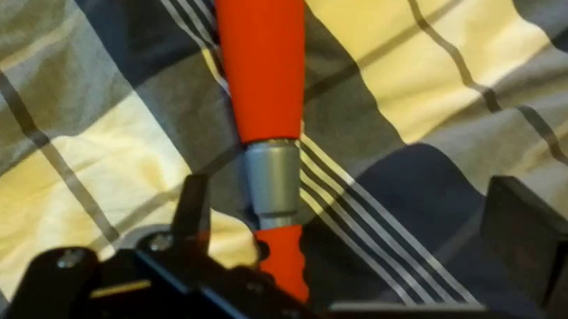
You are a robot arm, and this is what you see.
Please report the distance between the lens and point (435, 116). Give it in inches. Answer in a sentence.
It's about 15.8 inches away.
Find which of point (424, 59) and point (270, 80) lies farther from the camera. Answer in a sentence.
Point (424, 59) is the farther one.
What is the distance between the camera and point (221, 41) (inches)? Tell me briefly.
Looks like 14.4 inches.
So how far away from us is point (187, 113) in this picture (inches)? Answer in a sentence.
It's roughly 14.4 inches from the lens.
